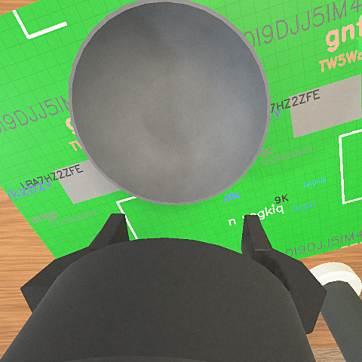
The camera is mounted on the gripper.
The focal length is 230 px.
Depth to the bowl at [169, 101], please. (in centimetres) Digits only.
24.5
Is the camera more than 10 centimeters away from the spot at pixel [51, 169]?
Yes
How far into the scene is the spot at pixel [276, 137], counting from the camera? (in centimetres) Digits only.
25.8
